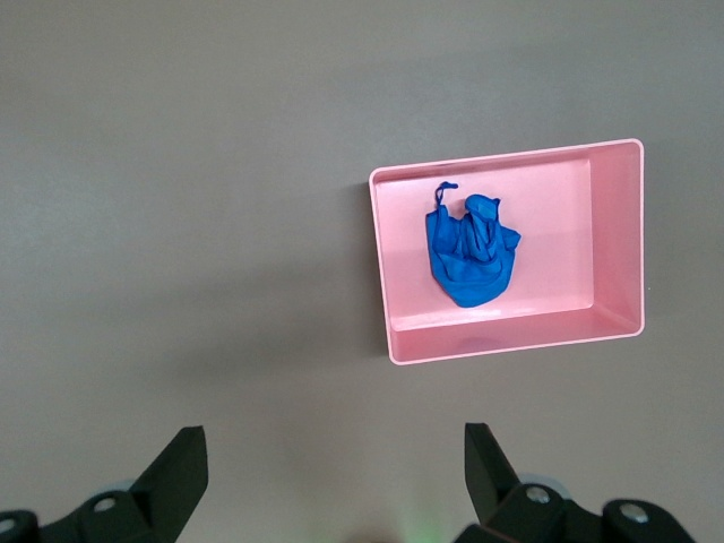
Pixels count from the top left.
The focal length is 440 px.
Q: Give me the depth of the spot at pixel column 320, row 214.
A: Approximately 60.6 centimeters
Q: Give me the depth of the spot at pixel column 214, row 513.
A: Approximately 68.6 centimeters
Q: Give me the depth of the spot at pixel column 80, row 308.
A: Approximately 62.5 centimeters
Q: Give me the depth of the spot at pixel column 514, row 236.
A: Approximately 59.6 centimeters
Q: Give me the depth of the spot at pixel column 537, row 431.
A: Approximately 66.7 centimeters
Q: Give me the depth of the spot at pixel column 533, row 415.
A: Approximately 66.3 centimeters
